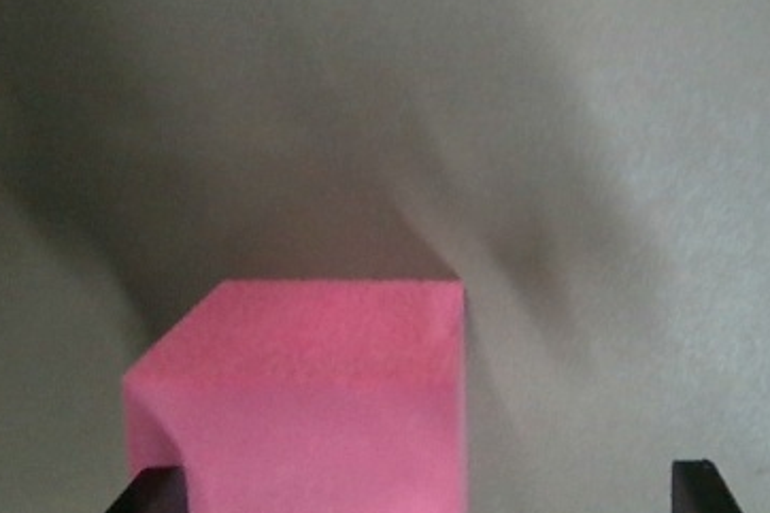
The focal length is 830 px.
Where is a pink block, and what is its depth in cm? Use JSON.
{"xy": [303, 399], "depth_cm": 14.4}
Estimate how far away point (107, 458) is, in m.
0.210
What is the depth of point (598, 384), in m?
0.206
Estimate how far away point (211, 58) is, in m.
0.192
